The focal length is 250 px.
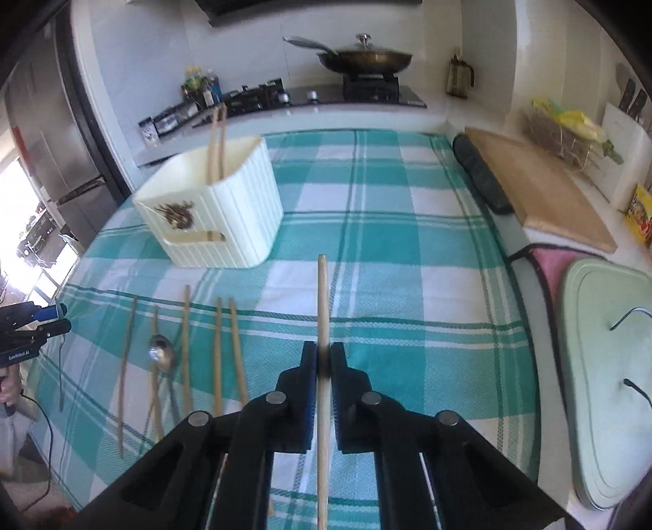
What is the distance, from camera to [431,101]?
586 mm

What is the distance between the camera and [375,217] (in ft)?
1.114

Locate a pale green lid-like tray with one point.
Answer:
[606, 367]

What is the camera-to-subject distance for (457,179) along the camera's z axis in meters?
0.376

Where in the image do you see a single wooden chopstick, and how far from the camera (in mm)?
(322,302), 140 mm

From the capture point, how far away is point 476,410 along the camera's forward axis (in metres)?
0.174

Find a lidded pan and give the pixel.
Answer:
(366,56)

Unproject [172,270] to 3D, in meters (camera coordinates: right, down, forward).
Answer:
(-0.222, -0.017, 0.325)

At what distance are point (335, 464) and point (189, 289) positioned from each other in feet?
0.874

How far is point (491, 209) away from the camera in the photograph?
28.1cm

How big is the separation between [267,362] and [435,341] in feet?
0.540

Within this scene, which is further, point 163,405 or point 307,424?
point 163,405

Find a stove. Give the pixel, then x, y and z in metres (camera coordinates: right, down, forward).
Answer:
[366,91], at (0.144, -0.612, 0.624)

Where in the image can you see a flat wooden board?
(546,200)

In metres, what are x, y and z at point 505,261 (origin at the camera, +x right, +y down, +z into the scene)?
(0.229, -0.027, 0.252)

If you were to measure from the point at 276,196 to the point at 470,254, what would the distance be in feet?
0.885

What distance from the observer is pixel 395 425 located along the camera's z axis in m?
0.064

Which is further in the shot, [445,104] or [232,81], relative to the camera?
[232,81]

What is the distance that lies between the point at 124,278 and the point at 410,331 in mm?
441

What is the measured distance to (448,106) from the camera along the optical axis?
0.552 meters

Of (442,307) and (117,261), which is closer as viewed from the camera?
(442,307)

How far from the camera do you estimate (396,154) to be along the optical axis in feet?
1.493
